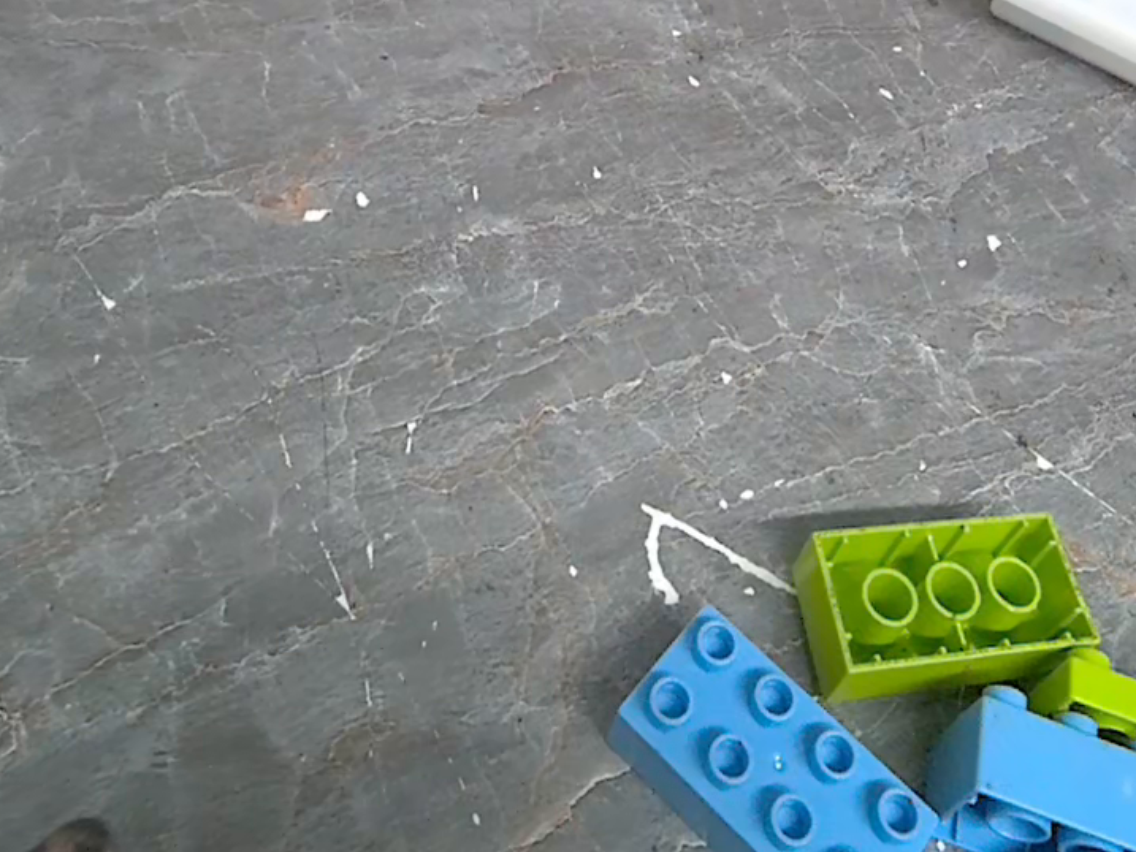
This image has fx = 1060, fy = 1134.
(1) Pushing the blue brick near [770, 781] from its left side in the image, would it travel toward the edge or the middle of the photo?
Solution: the edge
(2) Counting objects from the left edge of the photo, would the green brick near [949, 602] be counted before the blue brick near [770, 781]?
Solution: no
